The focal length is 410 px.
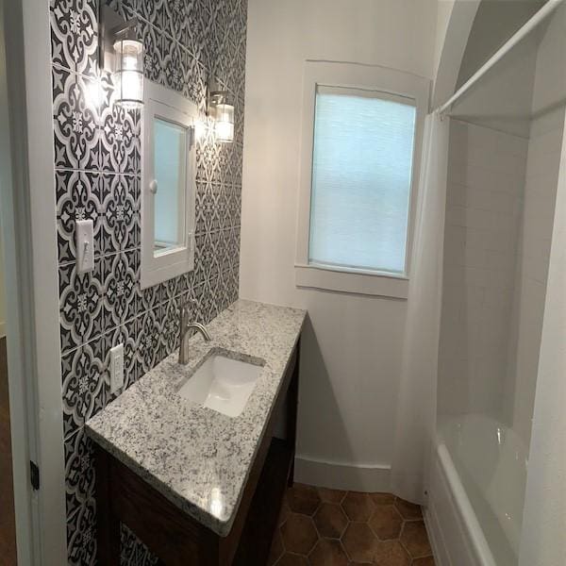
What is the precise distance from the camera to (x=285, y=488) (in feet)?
6.49

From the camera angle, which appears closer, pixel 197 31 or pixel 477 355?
pixel 197 31

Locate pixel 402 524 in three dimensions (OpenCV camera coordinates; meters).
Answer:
(0.62, 1.25, 2.10)

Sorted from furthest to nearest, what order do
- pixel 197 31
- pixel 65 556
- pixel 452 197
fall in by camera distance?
pixel 452 197 → pixel 197 31 → pixel 65 556

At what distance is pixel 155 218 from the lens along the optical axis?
1364 millimetres

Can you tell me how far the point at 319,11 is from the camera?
208 cm

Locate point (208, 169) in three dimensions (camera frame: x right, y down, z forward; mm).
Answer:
(-327, -502, 1791)

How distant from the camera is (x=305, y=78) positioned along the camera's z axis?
6.93ft

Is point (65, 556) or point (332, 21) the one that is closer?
point (65, 556)

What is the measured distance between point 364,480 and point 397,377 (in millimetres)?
640

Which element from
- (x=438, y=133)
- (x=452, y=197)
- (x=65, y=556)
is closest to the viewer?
(x=65, y=556)

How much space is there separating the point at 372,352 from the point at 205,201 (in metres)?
1.24

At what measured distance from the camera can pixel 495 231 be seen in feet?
7.47

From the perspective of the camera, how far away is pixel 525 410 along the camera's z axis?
83.3 inches

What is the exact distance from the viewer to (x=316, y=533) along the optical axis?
2002 mm

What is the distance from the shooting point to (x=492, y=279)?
231 centimetres

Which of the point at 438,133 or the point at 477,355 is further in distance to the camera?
the point at 477,355

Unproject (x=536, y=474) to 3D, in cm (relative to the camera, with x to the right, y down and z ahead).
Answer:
(59, 44, 94)

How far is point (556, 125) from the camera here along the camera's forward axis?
1.95m

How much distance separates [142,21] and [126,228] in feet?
2.03

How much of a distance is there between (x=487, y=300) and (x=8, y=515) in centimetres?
244

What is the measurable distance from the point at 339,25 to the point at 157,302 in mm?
1697

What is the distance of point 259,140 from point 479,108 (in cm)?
117
